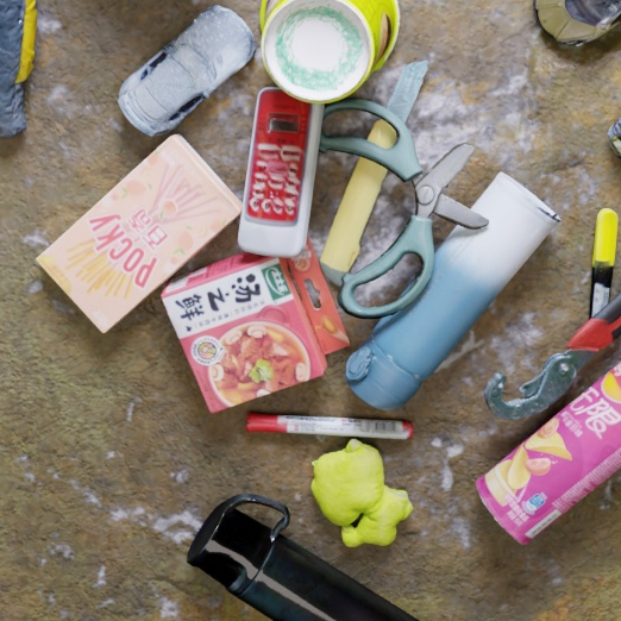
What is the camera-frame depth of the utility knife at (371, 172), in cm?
90.0
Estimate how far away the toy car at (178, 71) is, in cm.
86.7
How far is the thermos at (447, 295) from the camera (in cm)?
90.3
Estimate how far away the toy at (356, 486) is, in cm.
96.2
